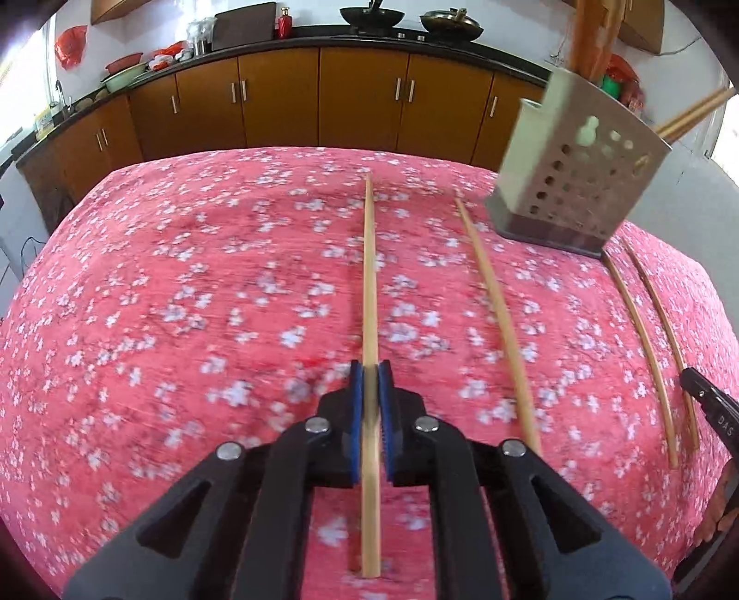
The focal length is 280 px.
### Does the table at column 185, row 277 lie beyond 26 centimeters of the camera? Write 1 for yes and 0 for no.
0

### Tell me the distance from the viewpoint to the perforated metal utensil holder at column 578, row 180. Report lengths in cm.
About 15.6 centimeters.

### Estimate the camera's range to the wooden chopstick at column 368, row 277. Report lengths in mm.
That's 160 millimeters.

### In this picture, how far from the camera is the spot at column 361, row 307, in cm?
The depth is 15.4 centimeters.

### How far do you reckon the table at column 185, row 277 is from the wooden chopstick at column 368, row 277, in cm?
Close to 11.8 centimeters.

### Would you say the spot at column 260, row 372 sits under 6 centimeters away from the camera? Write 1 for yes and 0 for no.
0

